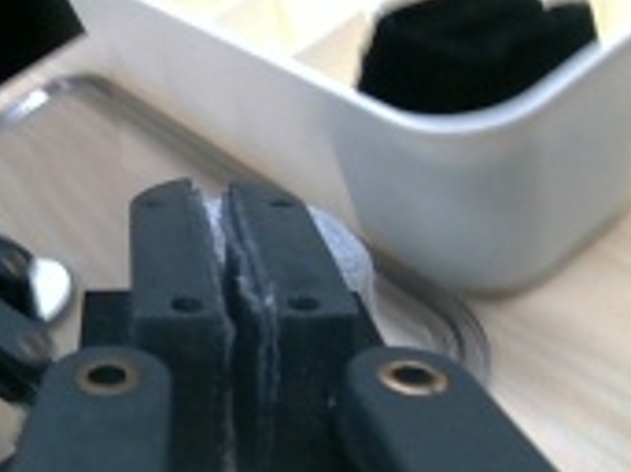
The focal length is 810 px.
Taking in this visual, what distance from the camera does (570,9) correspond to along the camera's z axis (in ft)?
0.795

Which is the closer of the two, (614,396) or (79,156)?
(614,396)

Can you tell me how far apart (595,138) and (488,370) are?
7.1 centimetres

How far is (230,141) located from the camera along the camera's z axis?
1.110 feet

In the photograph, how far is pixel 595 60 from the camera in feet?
0.719

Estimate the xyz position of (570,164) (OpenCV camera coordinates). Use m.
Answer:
(0.067, -0.020, 0.238)

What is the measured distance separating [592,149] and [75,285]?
189 millimetres

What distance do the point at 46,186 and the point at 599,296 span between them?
0.774 ft

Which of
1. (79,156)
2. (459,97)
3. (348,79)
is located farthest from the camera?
(79,156)

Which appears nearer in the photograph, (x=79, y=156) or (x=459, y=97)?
(x=459, y=97)

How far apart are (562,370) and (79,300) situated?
17.0 centimetres

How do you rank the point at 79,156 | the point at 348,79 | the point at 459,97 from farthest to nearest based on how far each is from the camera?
1. the point at 79,156
2. the point at 348,79
3. the point at 459,97

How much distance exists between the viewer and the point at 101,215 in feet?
1.114

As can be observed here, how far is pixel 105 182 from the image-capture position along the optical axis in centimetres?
35.4

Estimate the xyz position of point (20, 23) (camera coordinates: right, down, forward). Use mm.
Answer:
(-453, -329, 1165)

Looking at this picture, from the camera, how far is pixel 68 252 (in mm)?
326

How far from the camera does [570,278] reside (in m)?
0.269

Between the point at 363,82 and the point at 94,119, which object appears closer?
the point at 363,82

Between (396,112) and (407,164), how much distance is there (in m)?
0.018

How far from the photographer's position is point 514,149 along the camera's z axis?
22.0 centimetres

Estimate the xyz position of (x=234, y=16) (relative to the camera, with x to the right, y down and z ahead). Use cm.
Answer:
(-3.6, -9.8, 35.4)

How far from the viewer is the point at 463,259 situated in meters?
0.256

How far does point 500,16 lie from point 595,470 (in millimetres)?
121
